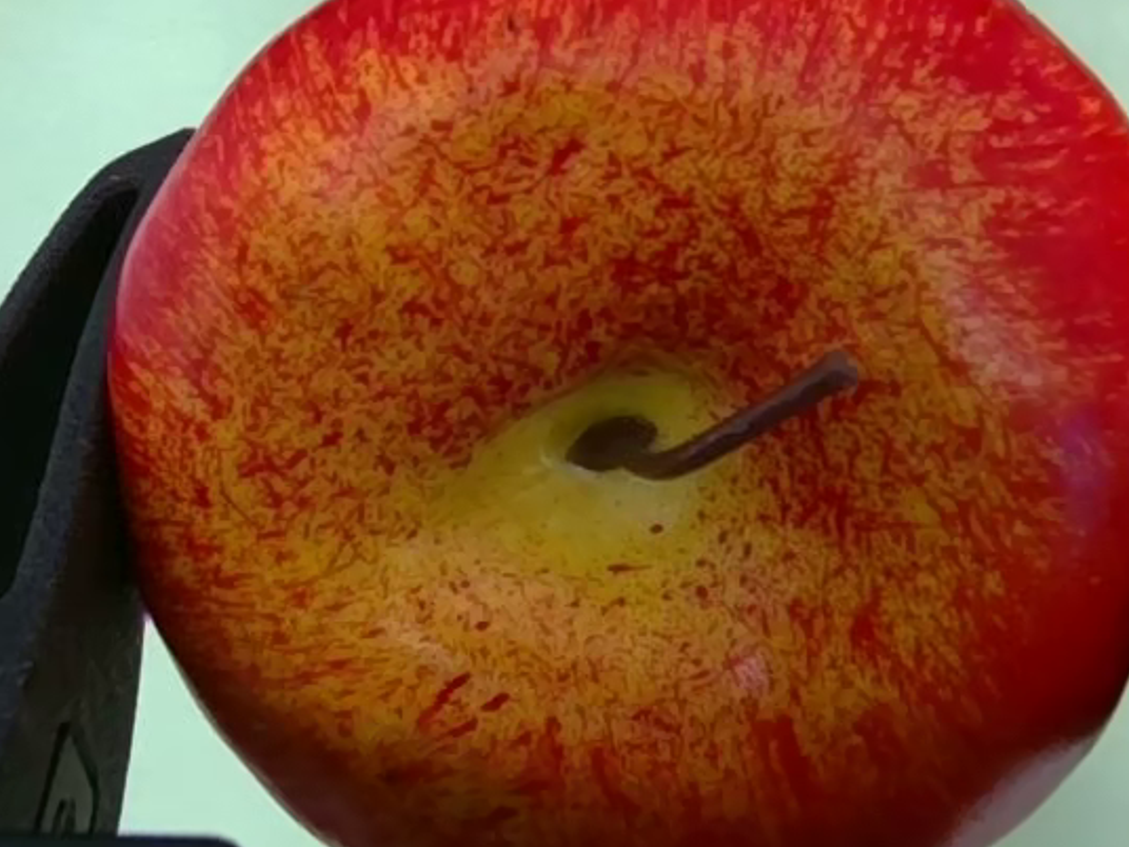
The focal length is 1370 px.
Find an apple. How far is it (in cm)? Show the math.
Pixel: (660, 300)
Endpoints: (215, 724), (1116, 108)
Span in the image = √((1116 − 215)² + (724 − 108)²) = 1091 px
Real span ≈ 6.7 cm
Depth = focal length × real span / span in the image = 1370 × 6.7 / 1091 = 8.4 cm
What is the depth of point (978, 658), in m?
0.077
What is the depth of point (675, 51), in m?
0.079
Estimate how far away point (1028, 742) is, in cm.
7.8
